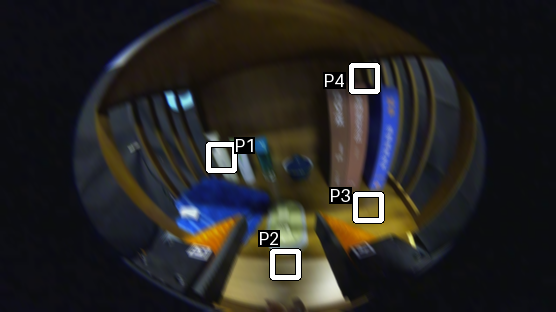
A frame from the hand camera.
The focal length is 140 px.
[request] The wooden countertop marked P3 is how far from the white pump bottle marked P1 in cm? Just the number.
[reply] 38.9
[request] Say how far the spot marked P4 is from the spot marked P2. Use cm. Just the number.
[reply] 55.1
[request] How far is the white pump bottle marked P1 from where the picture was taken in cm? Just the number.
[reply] 36.5
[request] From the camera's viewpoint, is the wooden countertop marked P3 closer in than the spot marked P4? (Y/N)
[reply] Y
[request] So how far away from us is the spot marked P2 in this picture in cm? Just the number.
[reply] 17.7
